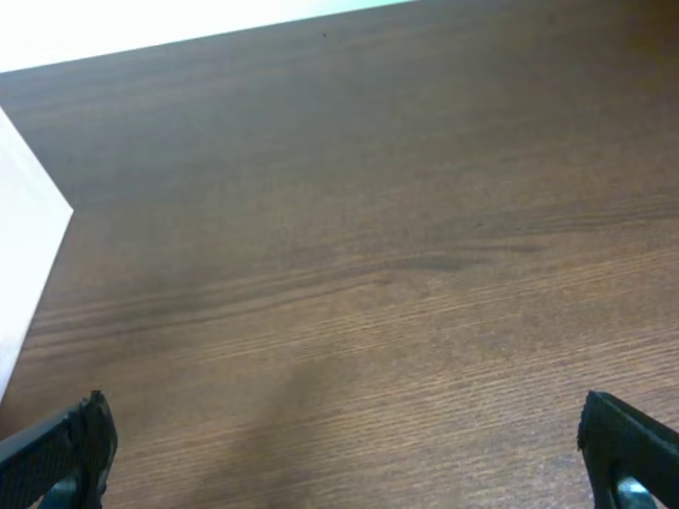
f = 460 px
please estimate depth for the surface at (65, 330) 0.273 meters.
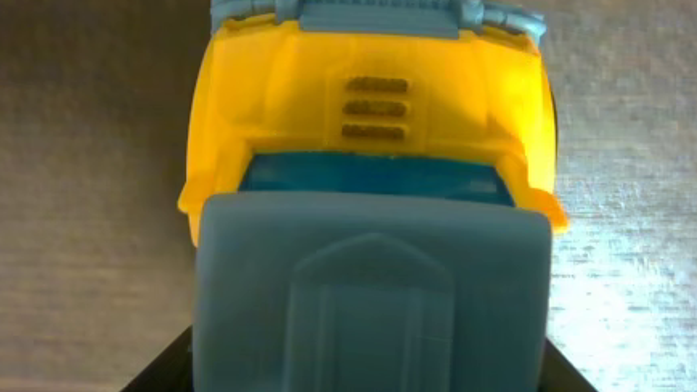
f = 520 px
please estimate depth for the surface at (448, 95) 0.076 meters.
